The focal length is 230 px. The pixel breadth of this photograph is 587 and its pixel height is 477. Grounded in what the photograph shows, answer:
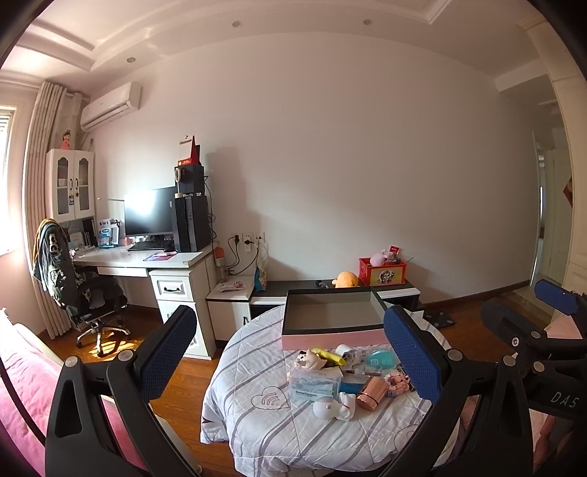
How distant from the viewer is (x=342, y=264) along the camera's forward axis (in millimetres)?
1737

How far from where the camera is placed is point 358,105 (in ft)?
4.98

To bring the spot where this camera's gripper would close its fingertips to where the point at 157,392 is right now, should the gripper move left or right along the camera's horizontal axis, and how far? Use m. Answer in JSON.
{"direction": "left", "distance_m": 0.052}

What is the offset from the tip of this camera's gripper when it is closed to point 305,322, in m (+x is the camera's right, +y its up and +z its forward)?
(0.049, -0.195, 0.484)

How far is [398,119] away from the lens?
1.52m

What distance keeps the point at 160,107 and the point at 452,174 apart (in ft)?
8.87

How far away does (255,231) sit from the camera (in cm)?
171.0

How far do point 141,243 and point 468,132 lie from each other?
10.521ft

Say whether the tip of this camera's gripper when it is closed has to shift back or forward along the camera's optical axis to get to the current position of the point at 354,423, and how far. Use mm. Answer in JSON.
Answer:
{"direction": "forward", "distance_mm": 142}

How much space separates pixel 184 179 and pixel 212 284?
30.01 inches

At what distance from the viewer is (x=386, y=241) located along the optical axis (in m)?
1.70

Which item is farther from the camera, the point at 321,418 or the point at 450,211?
the point at 450,211

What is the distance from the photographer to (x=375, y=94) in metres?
1.49

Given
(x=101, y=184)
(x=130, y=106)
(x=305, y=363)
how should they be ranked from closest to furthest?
(x=305, y=363) < (x=130, y=106) < (x=101, y=184)

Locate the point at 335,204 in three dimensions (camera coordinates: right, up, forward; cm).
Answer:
(35.7, 27.8, 166.2)

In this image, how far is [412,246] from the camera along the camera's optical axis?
1.70 m

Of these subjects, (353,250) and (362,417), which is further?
(353,250)

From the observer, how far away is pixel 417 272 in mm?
1740

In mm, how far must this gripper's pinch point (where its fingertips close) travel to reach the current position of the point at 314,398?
319

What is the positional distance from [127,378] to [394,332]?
0.11 metres

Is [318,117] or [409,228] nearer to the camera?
[318,117]

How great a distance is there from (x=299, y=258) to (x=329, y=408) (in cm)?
146.4

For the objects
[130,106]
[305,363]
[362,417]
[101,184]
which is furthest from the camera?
[101,184]

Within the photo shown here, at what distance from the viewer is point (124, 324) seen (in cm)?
163.9

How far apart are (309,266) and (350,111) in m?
1.28

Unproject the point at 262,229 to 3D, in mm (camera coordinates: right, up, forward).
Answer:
(-193, 94, 1707)

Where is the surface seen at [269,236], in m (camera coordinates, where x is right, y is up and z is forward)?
(-0.146, 0.041, 1.714)
